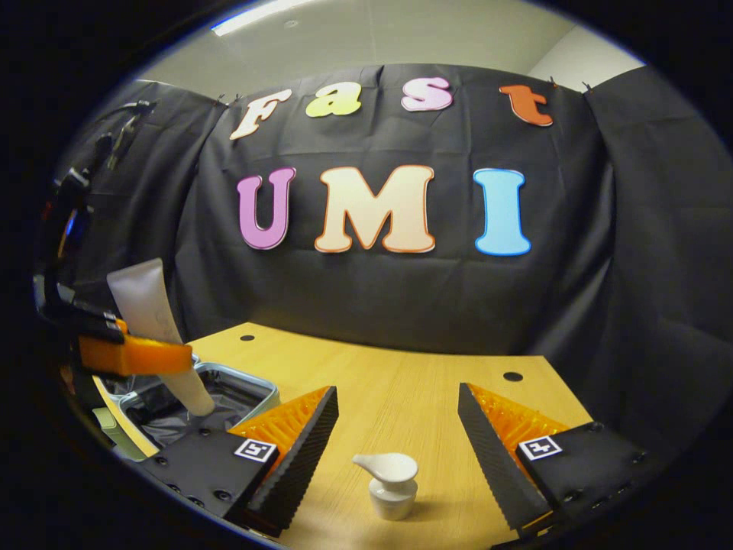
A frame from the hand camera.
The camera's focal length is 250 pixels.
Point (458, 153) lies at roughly 679 mm from the camera.
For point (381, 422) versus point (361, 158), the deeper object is point (361, 158).
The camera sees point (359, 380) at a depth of 557 mm.
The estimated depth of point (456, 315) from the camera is 711 mm.
